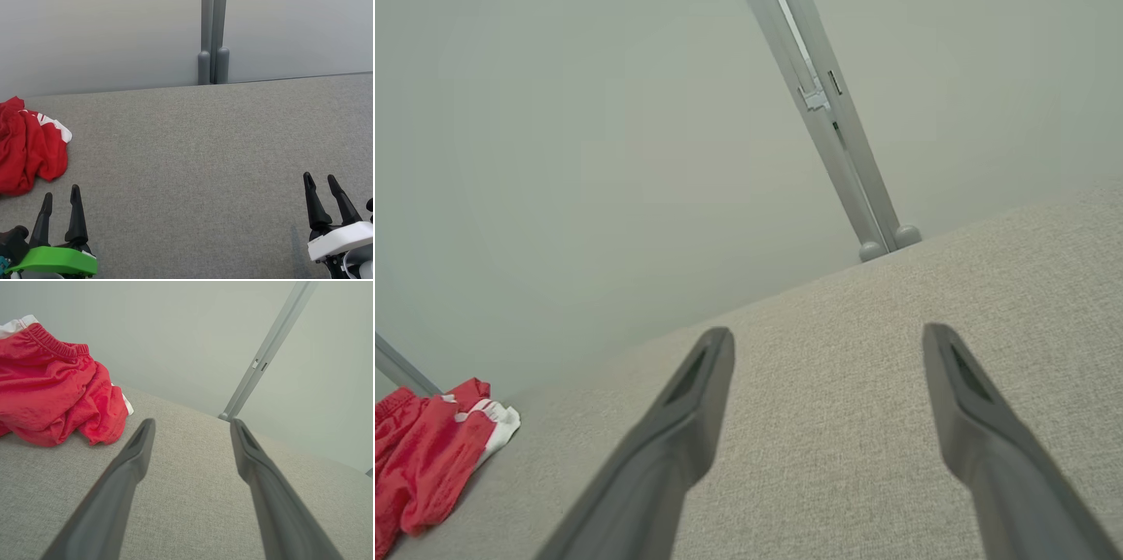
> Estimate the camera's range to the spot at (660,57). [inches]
26.4 in or so.
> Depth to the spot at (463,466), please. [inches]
About 17.3 in.
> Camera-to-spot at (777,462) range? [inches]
About 10.4 in from the camera.
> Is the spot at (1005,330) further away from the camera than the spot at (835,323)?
nope
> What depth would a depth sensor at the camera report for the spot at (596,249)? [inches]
It's roughly 32.9 in from the lens.
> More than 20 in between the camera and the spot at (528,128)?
yep
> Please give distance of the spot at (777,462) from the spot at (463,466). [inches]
That's roughly 12.8 in.
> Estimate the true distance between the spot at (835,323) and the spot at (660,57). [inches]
They're about 19.4 in apart.
